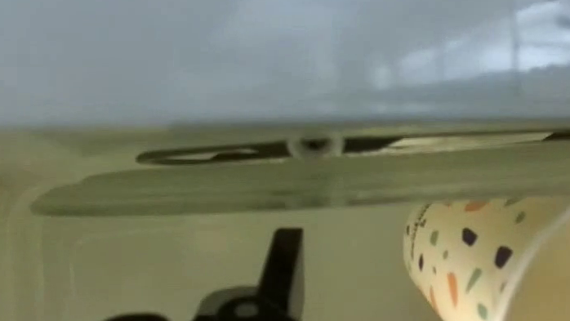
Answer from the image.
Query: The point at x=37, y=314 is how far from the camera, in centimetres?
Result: 36.1
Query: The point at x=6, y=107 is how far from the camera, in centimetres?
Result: 7.1
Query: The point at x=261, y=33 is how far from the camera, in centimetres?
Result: 8.0
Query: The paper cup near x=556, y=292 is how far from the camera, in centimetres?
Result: 23.0
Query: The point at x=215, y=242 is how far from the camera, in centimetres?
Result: 39.4
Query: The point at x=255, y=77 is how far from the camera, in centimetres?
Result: 7.9
